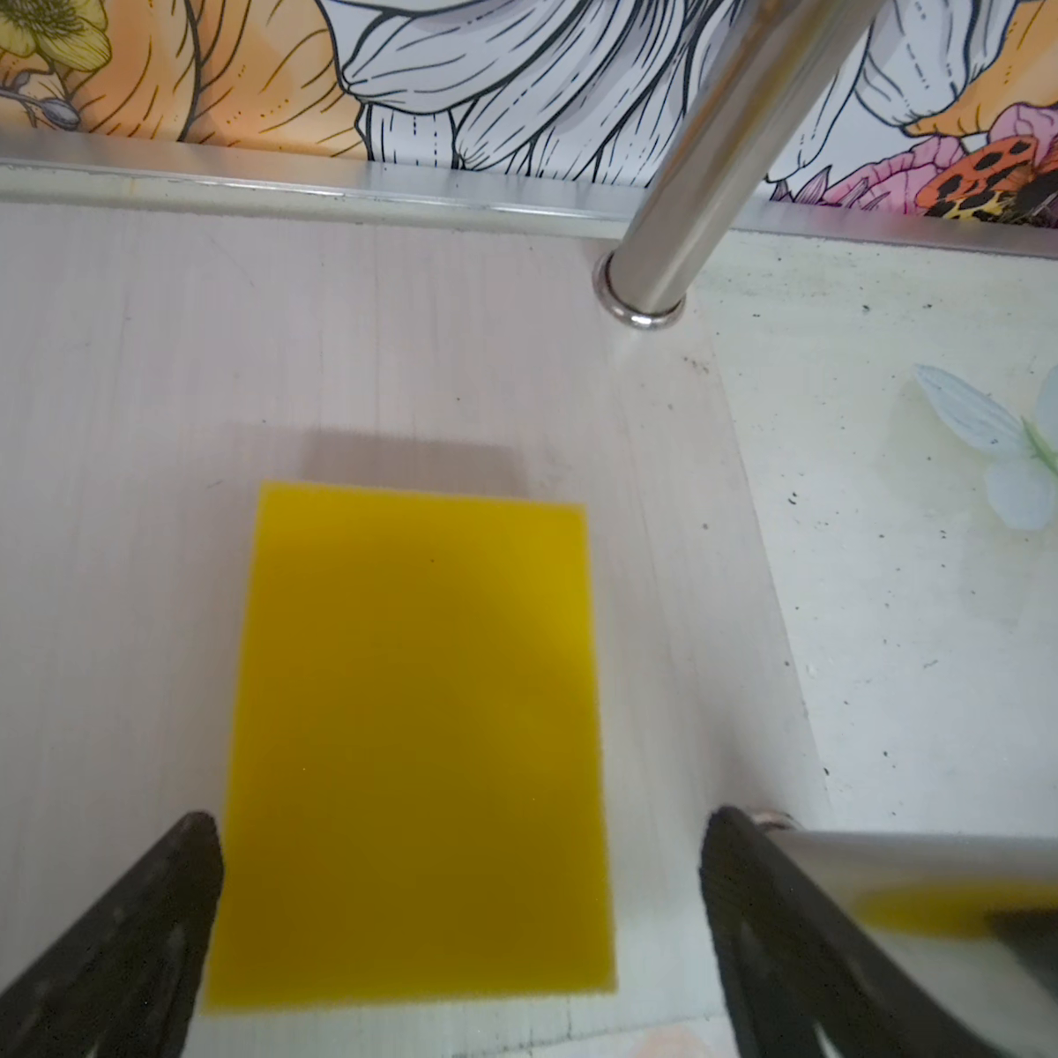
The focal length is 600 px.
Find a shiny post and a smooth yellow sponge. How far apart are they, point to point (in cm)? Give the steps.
Shiny post: at (795, 38), depth ≈ 12.1 cm
Smooth yellow sponge: at (413, 821), depth ≈ 10.7 cm
Gap across the image ≈ 16.1 cm
Depth gap = 12.1 - 10.7 = 1.4 cm
Straight-line distance = √(gap across the image² + depth gap²) = √(16.1² + 1.4²) = 16.2 cm
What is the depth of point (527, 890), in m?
0.106
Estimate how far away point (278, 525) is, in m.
0.122
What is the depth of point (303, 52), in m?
0.262
